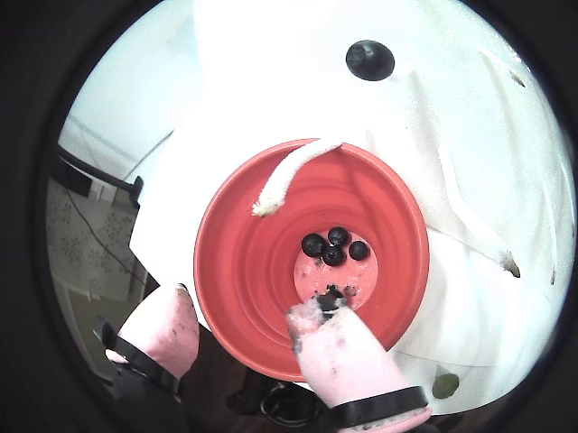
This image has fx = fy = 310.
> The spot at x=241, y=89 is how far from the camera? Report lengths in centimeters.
Close to 16.0 cm.
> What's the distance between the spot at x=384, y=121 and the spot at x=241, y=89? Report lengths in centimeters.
Estimated: 7.2 cm.
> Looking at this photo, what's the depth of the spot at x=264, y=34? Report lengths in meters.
Maybe 0.156 m.
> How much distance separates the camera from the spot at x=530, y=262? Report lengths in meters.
About 0.138 m from the camera.
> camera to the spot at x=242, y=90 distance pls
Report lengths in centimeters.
I'd estimate 16.0 cm.
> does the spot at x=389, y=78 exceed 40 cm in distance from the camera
no
